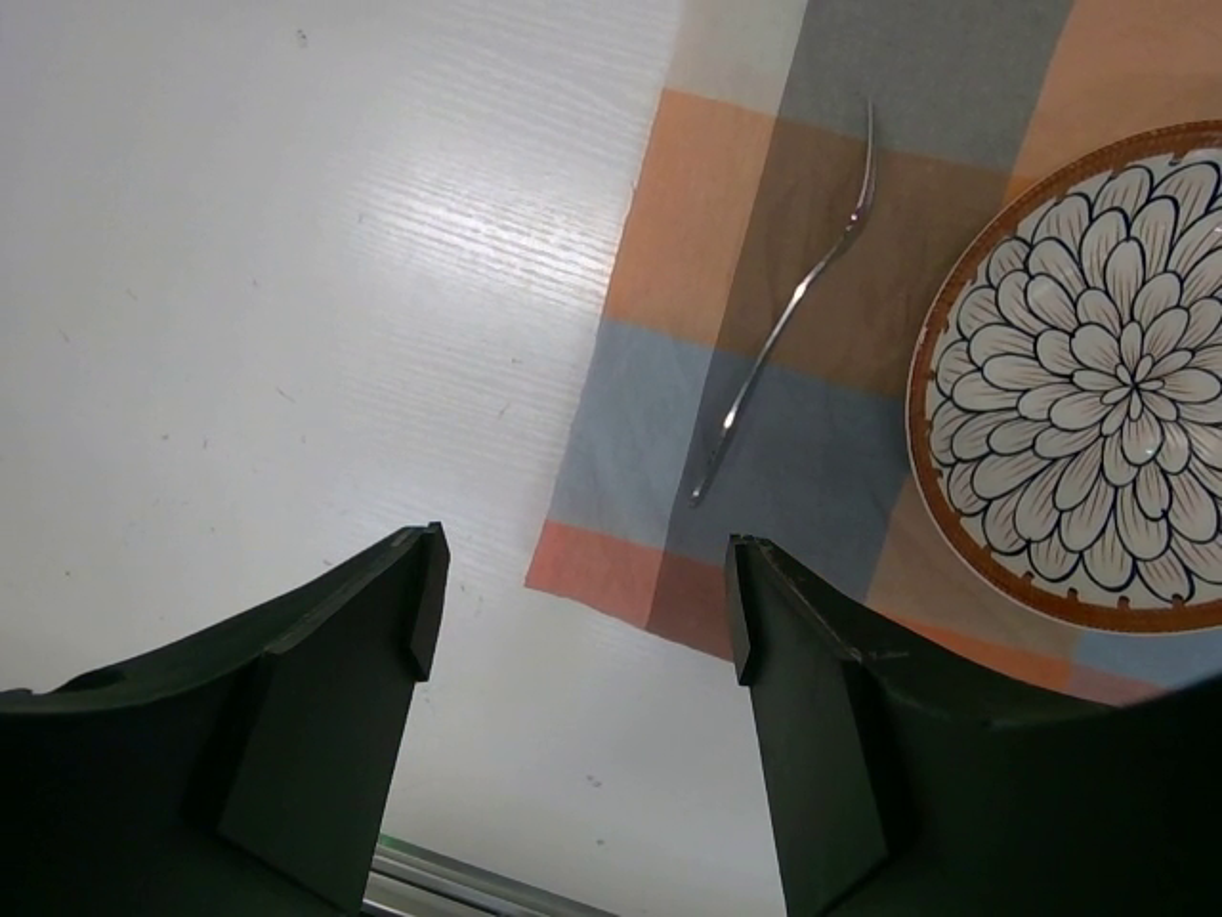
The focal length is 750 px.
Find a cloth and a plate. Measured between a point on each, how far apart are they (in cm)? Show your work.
Cloth: pixel (990, 94), depth ≈ 30.5 cm
Plate: pixel (1066, 377), depth ≈ 32.6 cm
Difference in the image plane ≈ 12.2 cm
Depth difference = 32.6 - 30.5 = 2.1 cm
Total distance = √(difference in the image plane² + depth difference²) = √(12.2² + 2.1²) = 12.4 cm
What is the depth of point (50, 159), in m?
0.372
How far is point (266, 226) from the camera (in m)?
0.365
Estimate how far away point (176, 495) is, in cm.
40.8
